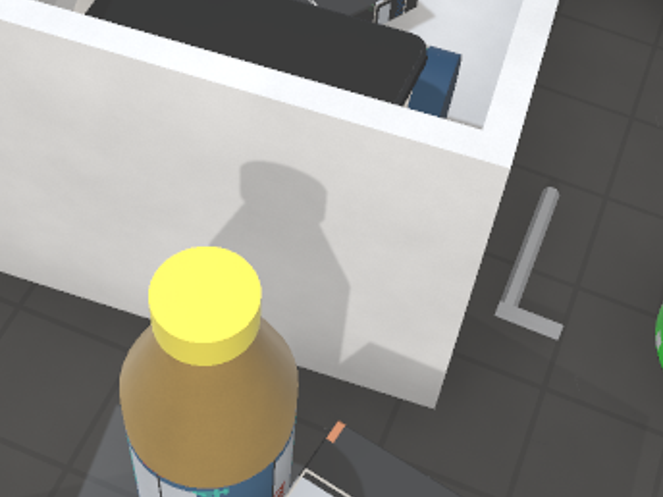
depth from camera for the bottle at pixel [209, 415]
Approx. 32.6 cm.

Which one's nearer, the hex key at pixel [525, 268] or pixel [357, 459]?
Pixel [357, 459].

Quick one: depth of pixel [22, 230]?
Approx. 47.1 cm.

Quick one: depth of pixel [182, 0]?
Approx. 50.8 cm.

